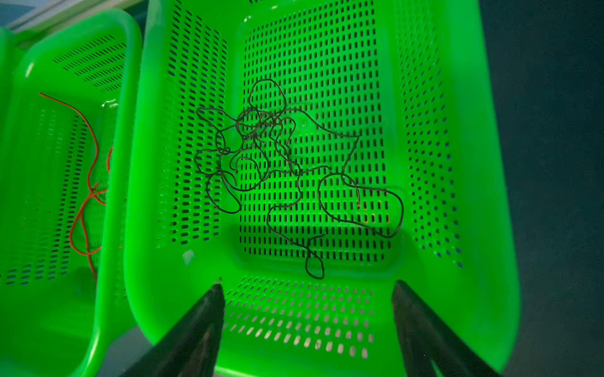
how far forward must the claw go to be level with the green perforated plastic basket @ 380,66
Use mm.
182 millimetres

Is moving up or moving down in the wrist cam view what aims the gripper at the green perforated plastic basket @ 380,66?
Up

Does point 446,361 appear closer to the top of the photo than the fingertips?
No

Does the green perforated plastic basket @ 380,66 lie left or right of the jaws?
Right

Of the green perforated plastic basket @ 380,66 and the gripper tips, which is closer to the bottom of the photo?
The gripper tips

